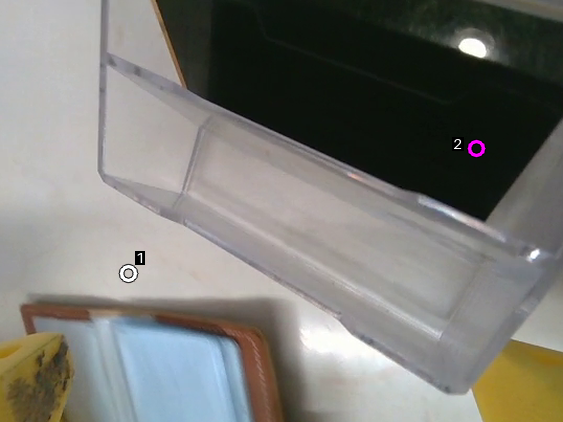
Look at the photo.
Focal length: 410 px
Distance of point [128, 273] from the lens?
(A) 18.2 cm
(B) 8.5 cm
(A)

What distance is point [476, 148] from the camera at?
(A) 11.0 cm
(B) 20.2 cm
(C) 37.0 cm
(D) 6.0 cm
(A)

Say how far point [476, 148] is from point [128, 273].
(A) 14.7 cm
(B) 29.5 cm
(A)

